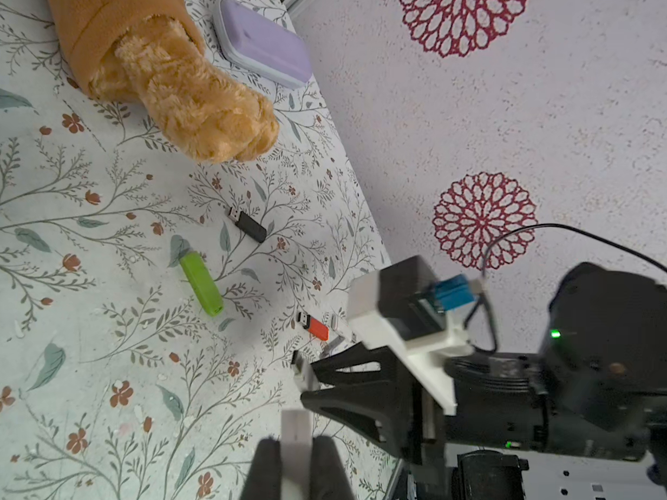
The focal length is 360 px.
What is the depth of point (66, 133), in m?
0.29
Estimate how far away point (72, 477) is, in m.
0.23
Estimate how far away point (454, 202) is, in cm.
70.6
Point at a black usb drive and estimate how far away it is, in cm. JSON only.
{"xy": [248, 224], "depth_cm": 42.0}
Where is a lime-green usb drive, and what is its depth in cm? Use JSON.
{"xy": [208, 297], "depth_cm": 34.2}
